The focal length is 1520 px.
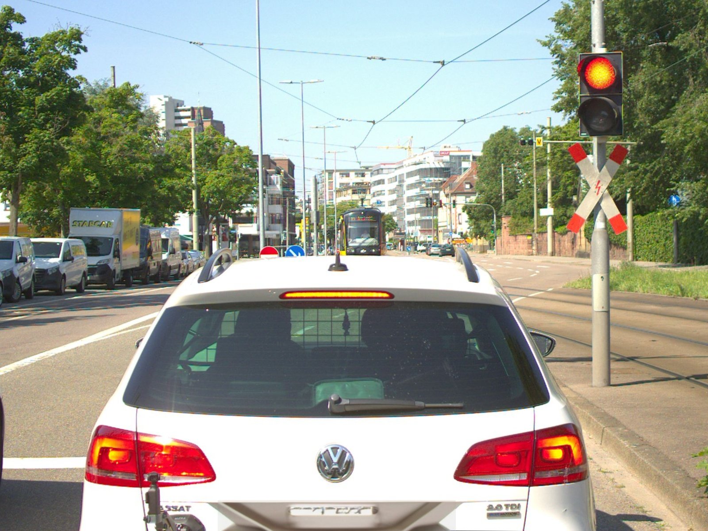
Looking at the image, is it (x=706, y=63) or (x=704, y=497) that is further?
(x=706, y=63)

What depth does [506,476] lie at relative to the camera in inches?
192

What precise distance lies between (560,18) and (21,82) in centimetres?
2114

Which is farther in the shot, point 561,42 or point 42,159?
point 561,42

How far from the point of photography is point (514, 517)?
4459 mm

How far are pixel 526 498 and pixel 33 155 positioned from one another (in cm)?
5235

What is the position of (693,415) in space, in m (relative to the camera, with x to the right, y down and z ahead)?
(2.60, 1.15, 11.59)

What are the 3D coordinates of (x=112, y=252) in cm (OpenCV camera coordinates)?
(-920, -47, 5795)

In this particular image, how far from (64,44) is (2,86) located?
300 centimetres

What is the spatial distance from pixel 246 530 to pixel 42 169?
5187 cm

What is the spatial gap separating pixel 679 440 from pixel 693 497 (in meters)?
2.01

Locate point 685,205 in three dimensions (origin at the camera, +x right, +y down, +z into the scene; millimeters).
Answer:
(14890, -2674, 67845)

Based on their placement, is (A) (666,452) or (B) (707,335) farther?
(B) (707,335)

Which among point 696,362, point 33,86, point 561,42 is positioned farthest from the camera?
point 561,42

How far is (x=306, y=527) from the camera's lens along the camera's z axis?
14.6 feet

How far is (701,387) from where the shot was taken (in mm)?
13671

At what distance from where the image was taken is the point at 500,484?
4484 millimetres

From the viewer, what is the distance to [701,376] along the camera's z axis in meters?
14.9

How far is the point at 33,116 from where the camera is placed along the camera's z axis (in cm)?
5529

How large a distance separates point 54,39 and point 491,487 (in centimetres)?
5422

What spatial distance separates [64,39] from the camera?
5637 cm

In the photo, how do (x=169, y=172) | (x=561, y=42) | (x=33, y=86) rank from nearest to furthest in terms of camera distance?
(x=33, y=86) < (x=561, y=42) < (x=169, y=172)

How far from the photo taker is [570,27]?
59181mm
